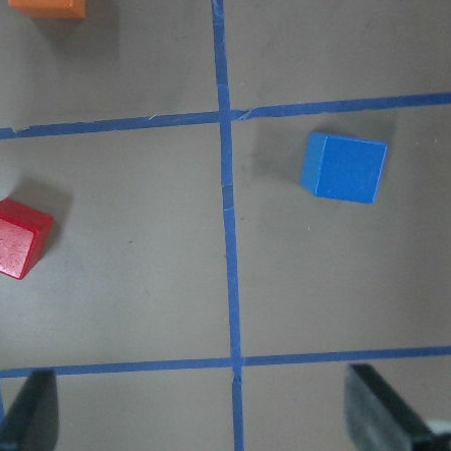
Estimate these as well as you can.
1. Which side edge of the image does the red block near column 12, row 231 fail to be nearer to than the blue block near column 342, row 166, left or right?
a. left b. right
b
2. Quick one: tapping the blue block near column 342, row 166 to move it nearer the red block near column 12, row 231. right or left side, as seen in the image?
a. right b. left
a
